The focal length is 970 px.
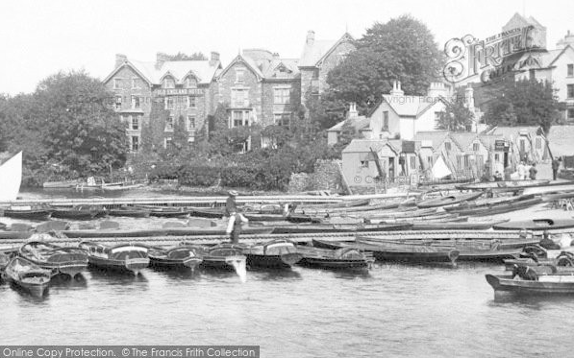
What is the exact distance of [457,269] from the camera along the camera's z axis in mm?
43535

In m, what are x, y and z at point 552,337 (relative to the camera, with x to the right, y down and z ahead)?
(8.61, 5.15, 31.39)

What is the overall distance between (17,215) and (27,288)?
32.1 metres

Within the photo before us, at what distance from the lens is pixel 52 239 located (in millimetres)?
45838

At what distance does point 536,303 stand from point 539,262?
3.09 m

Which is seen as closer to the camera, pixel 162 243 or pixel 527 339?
pixel 527 339

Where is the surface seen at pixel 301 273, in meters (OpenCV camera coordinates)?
(0.63, 4.12, 42.25)

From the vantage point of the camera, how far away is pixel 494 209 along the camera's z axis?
60413mm

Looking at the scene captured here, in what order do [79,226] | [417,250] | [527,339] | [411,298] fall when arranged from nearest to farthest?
[527,339] < [411,298] < [417,250] < [79,226]

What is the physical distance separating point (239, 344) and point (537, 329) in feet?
32.9

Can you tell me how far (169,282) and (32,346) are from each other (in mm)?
11024

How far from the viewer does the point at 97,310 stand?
34809mm

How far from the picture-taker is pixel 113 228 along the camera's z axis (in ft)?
168

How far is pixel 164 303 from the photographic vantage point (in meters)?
36.0

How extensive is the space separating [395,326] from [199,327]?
6644 millimetres

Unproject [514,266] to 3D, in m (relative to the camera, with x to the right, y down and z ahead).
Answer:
(8.78, 3.37, 37.25)

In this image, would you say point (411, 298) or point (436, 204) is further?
point (436, 204)

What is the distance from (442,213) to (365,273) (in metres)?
18.3

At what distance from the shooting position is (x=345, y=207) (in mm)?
67502

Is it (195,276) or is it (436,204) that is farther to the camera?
(436,204)

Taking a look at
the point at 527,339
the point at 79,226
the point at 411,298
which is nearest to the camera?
the point at 527,339

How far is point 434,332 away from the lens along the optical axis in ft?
106

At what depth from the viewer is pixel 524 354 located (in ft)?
97.1
